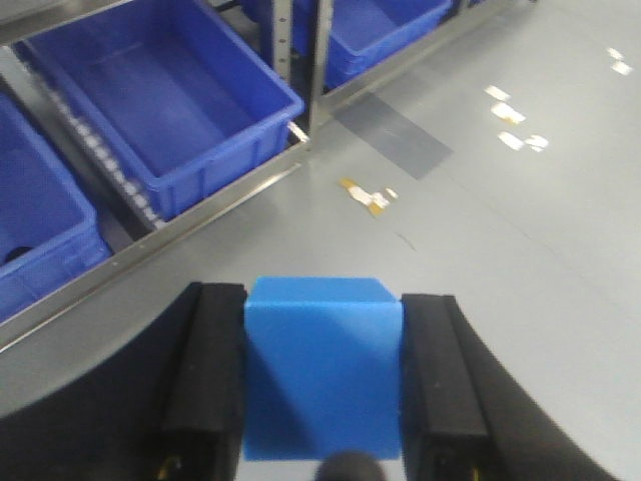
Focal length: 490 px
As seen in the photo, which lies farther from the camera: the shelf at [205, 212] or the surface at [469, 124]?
The surface at [469, 124] is the more distant one.
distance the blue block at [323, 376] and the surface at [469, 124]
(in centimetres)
~154.4 centimetres
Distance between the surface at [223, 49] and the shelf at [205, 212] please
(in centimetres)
Somewhere around 37.0 centimetres.
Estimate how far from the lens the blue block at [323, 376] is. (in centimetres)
Approximately 11.8 centimetres.
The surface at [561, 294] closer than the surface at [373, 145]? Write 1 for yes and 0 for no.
1
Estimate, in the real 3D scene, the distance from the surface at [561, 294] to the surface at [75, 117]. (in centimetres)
They're about 123.0 centimetres apart.
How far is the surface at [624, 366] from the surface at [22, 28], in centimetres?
Around 133.0 centimetres, point to point.
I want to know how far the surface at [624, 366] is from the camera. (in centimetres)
That's 113.4 centimetres.
